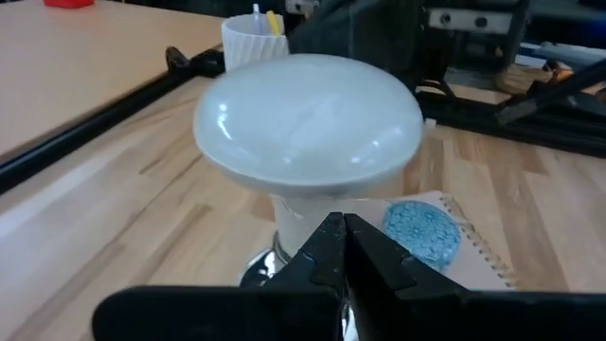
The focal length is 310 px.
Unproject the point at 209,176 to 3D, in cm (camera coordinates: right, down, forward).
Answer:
(-10.7, 0.3, 34.2)

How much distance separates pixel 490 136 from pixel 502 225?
19.2 centimetres

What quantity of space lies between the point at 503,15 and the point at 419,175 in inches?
8.82

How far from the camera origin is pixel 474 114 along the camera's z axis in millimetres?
461

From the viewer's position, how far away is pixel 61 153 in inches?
13.73

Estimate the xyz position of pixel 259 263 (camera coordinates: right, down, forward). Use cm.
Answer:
(-3.9, 7.6, 25.7)

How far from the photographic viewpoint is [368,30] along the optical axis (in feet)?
0.61

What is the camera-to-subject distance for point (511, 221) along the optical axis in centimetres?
31.8

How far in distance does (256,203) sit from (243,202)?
0.01 m

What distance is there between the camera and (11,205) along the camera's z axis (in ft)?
0.96

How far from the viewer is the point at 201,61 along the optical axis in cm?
55.9

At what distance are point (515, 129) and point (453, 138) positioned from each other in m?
0.09

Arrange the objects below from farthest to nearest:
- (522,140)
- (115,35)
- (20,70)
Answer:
(115,35) > (20,70) > (522,140)

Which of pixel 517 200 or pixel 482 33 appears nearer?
pixel 482 33

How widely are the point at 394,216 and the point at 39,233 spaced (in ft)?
1.01

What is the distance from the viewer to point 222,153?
0.12m

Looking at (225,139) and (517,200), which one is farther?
(517,200)

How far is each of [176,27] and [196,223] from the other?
716 mm

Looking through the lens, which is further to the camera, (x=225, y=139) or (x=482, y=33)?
(x=482, y=33)

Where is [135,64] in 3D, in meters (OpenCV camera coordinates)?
(-0.331, -0.212, 0.592)

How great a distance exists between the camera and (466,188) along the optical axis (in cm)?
35.7

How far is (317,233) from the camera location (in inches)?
3.38

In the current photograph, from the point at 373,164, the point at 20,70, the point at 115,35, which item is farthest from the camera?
the point at 115,35
